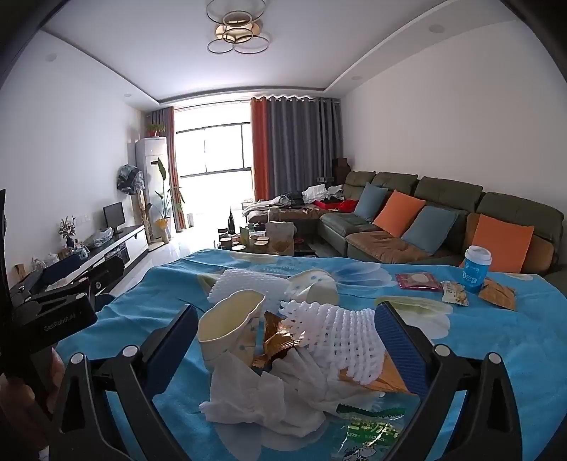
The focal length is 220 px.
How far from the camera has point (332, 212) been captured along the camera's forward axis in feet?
7.743

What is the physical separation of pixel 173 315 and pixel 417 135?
2.304 m

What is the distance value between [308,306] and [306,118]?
3700mm

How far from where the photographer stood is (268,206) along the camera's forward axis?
2.580 m

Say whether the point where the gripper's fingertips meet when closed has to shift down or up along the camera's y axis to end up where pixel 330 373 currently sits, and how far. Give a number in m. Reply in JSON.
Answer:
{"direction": "down", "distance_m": 0.058}

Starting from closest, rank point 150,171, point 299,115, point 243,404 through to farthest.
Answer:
point 243,404, point 150,171, point 299,115

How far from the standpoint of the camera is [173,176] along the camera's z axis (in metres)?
3.095

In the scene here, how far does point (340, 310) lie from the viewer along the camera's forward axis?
0.644ft

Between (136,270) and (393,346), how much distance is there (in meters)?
2.610

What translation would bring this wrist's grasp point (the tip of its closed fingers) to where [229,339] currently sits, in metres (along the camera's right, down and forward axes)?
(-0.044, 0.035, 0.024)

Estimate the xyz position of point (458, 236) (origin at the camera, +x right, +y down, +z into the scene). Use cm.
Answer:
(110.2, -6.1, 107.7)

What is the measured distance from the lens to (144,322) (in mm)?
241

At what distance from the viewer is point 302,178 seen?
3.492 metres

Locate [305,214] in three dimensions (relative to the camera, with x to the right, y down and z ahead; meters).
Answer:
(0.210, -0.340, 2.336)

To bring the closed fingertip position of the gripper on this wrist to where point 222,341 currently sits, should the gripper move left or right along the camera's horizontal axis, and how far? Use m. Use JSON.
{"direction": "left", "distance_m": 0.049}

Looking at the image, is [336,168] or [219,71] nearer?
[219,71]

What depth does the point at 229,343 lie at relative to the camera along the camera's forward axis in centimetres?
15.3

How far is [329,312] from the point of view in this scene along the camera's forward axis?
191 millimetres

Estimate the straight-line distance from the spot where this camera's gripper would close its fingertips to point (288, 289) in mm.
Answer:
156

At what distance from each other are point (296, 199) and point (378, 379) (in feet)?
9.331

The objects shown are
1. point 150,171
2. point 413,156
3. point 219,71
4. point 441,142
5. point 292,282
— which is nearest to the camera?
point 292,282

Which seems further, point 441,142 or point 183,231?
point 183,231

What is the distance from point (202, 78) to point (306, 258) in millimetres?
3049

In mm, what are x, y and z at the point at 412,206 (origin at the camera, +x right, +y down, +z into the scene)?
(983, -308, 1472)

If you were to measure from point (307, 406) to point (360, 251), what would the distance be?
1436 millimetres

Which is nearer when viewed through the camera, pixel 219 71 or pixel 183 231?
pixel 219 71

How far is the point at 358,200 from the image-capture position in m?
2.385
